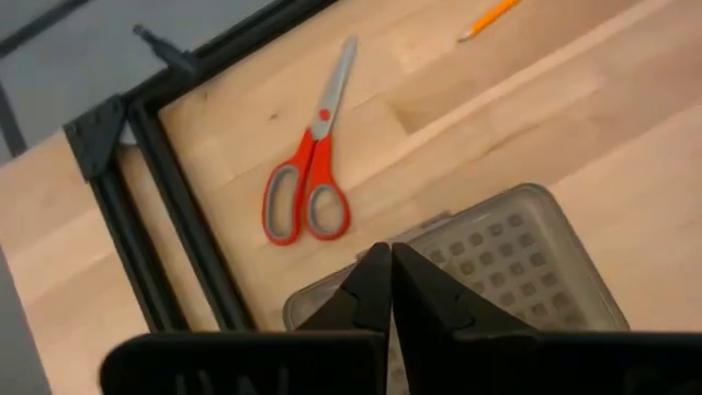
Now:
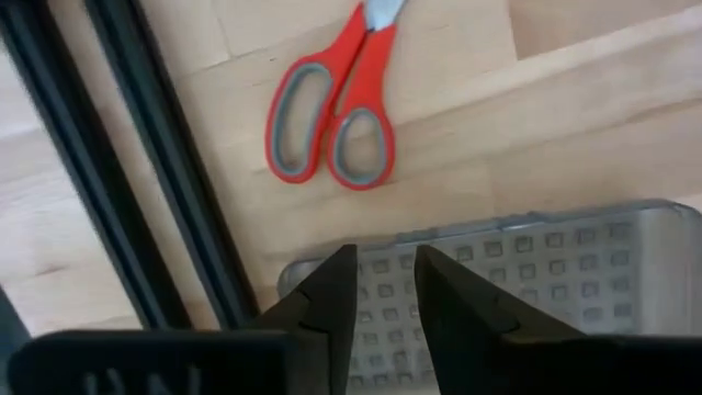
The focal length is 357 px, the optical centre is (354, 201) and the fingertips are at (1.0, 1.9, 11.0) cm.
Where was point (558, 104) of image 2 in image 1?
[441, 154]
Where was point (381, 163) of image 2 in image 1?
[341, 217]
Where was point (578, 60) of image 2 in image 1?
[442, 127]
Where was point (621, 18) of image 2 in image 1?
[457, 101]
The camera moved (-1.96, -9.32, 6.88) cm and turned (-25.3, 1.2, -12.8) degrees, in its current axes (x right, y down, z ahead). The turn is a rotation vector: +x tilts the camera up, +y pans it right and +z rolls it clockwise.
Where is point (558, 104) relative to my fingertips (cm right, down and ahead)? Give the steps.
Same point in image 1: (441, 154)
Lens distortion: small
With the camera's turn undone = (441, 154) rotated by (25.3, -1.2, 12.8) degrees = (476, -1)
Shift in y = -1 - 104 = -105 px
Pixels from centre = -1 - 201 = -202 px
Depth = (focal length * move down - pixels from centre * move ahead) / shift = (357 * (-9.32) - (-202) * 6.88) / (-105) = (-3327.24 - (-1389.76)) / (-105) = -1937.48 / (-105) = 18.5 cm
Right of the camera = (x - centre x) * depth / focal length = (558 - 354) * 18.5 / 357 = 10.6 cm
Down from the camera = (y - centre y) * depth / focal length = (104 - 201) * 18.5 / 357 = -5.0 cm
Offset = (right, down, depth) - fingertips = (10.6, -5.0, 18.5) - (1.0, 1.9, 11.0) = (9.6, -6.9, 7.5) cm
Between the fingers? no
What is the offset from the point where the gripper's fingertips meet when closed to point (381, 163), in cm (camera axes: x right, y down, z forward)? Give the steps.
Same point in image 1: (341, 217)
Lens distortion: small
With the camera's turn undone = (341, 217) rotated by (25.3, -1.2, 12.8) degrees = (347, 48)
Shift in y = 48 - 163 = -115 px
Pixels from centre = 48 - 201 = -153 px
Depth = (focal length * move down - pixels from centre * move ahead) / shift = (357 * (-9.32) - (-153) * 6.88) / (-115) = (-3327.24 - (-1052.64)) / (-115) = -2274.6 / (-115) = 19.8 cm
Right of the camera = (x - centre x) * depth / focal length = (381 - 354) * 19.8 / 357 = 1.5 cm
Down from the camera = (y - centre y) * depth / focal length = (163 - 201) * 19.8 / 357 = -2.1 cm
Offset = (right, down, depth) - fingertips = (1.5, -2.1, 19.8) - (1.0, 1.9, 11.0) = (0.5, -4.0, 8.8) cm
Between the fingers? no
